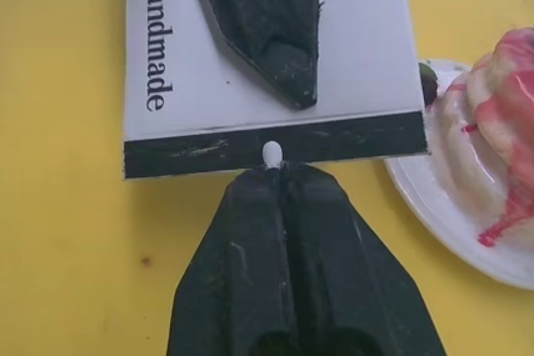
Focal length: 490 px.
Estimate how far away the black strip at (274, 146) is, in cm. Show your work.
Real size ≈ 7.9 cm
Edges: (123, 162), (423, 132)
Size in the image = sqrt((423 - 123)^2 + (162 - 132)^2) = 301 px
Depth = focal length * real size / size in the image = 490 * 7.9 / 301 = 12.9 cm
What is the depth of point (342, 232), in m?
0.071
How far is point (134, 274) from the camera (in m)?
0.160
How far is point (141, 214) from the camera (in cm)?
17.2
